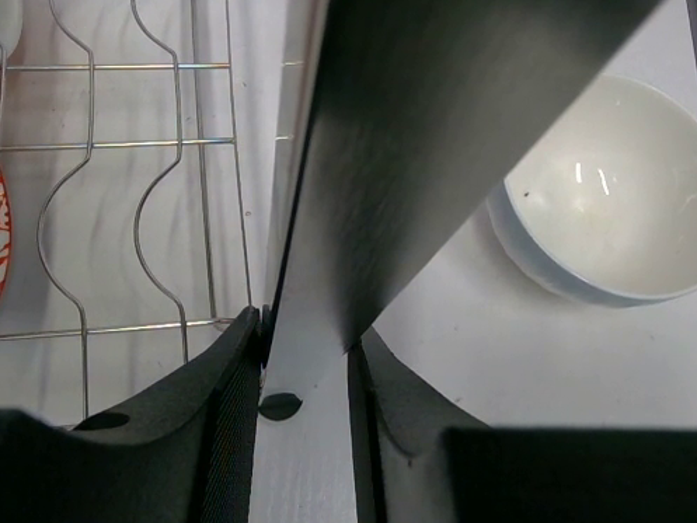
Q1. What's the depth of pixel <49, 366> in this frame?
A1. I'd estimate 0.245 meters.

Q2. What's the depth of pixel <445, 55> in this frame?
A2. I'd estimate 0.043 meters.

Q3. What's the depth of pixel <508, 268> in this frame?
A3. I'd estimate 0.303 meters.

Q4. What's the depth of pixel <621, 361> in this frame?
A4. I'd estimate 0.298 meters.

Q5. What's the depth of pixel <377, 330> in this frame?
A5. I'd estimate 0.280 meters.

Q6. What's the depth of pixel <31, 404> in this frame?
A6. I'd estimate 0.239 meters.

